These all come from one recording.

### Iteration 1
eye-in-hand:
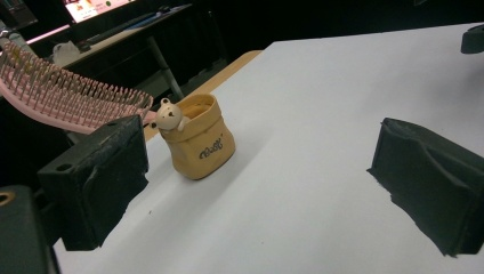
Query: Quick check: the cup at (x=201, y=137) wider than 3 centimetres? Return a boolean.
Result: True

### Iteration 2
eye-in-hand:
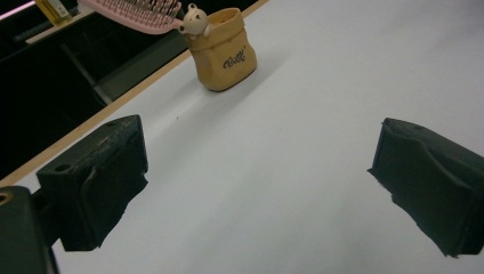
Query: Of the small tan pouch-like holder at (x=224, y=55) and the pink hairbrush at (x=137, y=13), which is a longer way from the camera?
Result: The small tan pouch-like holder
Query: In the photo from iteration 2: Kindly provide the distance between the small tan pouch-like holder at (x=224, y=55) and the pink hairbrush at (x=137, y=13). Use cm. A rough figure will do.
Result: 10 centimetres
